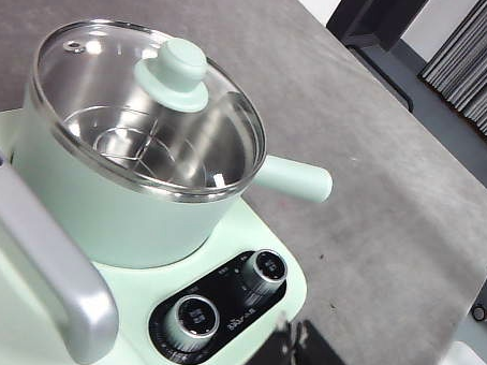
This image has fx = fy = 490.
How wide does the green lid knob located at (171, 77) measure, in centimetres?
4.2
Quick one: depth of the green lid knob located at (171, 77), in centimetres?
30.1
